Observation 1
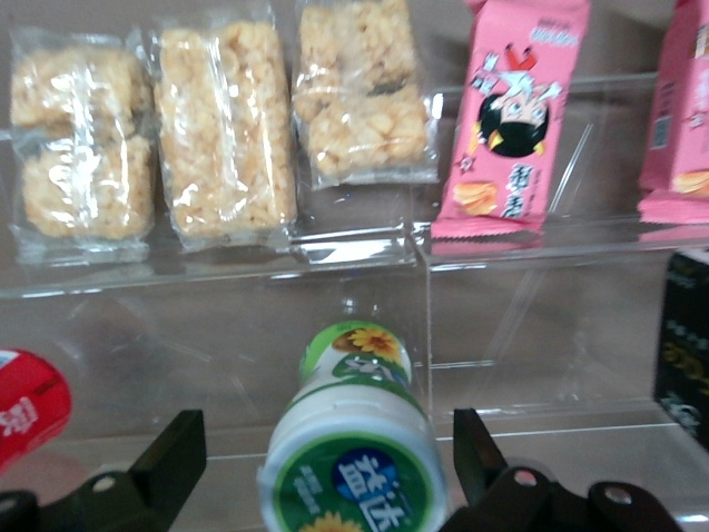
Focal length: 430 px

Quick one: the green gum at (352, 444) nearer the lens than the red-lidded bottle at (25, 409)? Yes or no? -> yes
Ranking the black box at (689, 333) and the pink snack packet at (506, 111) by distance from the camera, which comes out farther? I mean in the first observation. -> the pink snack packet
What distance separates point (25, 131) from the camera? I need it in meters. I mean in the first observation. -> about 0.215 meters
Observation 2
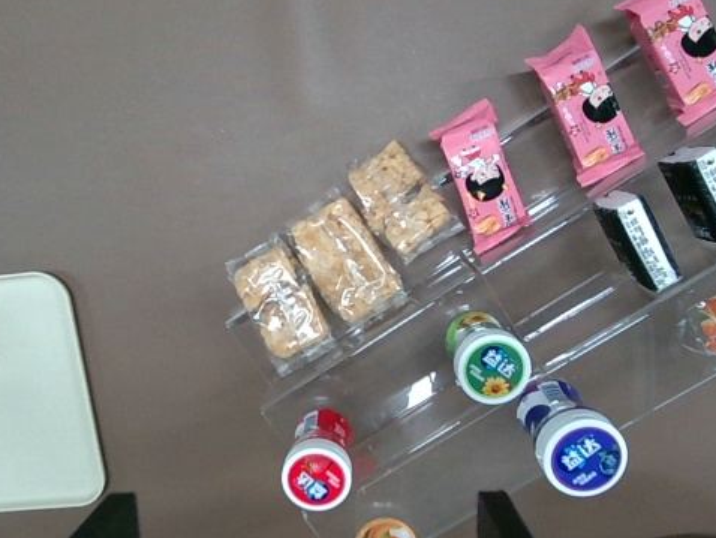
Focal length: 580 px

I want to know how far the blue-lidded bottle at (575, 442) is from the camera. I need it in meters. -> about 0.363 meters
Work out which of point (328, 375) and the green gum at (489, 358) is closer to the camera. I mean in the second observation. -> the green gum at (489, 358)
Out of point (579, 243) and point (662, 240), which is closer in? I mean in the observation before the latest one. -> point (662, 240)
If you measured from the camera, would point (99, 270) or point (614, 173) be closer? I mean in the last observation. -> point (614, 173)
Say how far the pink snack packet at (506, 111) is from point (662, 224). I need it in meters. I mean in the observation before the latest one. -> about 0.106 meters
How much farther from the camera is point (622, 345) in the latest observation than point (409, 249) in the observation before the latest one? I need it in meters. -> 0.269 meters
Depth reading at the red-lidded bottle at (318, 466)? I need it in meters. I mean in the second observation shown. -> about 0.438 meters
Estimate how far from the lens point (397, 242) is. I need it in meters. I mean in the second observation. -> about 0.530 meters
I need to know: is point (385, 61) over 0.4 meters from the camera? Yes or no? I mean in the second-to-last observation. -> no
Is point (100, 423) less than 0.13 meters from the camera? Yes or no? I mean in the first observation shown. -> no
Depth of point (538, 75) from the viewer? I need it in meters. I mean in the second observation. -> about 0.503 meters
